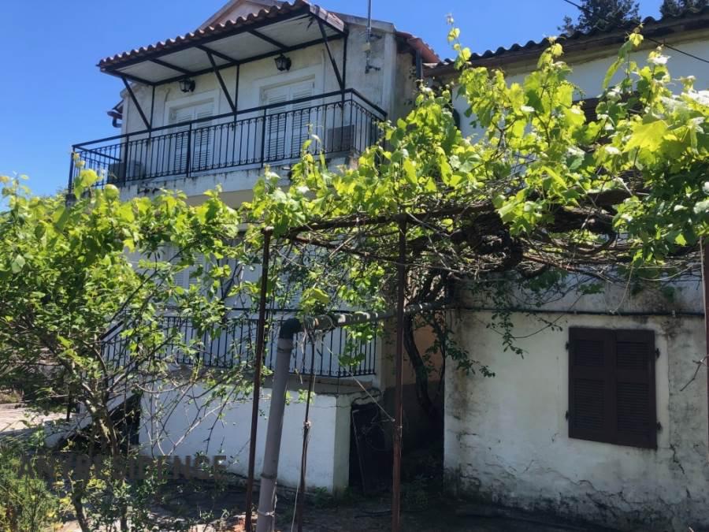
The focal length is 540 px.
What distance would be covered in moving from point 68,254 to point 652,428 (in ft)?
18.5

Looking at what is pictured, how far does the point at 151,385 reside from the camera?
4.52 m

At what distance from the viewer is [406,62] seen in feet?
30.5

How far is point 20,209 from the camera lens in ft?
10.2

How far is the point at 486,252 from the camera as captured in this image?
3939mm

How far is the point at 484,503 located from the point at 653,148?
5.51m

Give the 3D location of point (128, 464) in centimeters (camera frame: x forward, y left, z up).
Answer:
(398, 166, -146)

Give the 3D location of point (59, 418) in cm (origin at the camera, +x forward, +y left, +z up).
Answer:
(500, 272, -140)

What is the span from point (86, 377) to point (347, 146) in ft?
17.7

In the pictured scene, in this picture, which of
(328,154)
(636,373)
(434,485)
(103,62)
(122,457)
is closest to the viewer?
(122,457)

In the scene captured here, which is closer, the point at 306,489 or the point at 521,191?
the point at 521,191

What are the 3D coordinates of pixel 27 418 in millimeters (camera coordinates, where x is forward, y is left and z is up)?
(4727, 2849, -1333)

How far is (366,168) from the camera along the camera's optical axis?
2.90m

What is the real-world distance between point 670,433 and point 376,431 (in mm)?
3421

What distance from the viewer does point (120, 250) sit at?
3.32m

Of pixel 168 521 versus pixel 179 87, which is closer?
pixel 168 521

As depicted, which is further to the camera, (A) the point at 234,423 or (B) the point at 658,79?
(A) the point at 234,423

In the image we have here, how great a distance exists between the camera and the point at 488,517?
6.00 meters

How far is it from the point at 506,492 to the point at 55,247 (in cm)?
535

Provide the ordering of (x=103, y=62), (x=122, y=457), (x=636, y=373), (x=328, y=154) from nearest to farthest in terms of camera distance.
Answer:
(x=122, y=457)
(x=636, y=373)
(x=328, y=154)
(x=103, y=62)

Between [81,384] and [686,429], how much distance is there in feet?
18.4

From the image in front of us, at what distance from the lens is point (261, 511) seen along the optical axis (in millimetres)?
3281

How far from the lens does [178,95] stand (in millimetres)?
11180
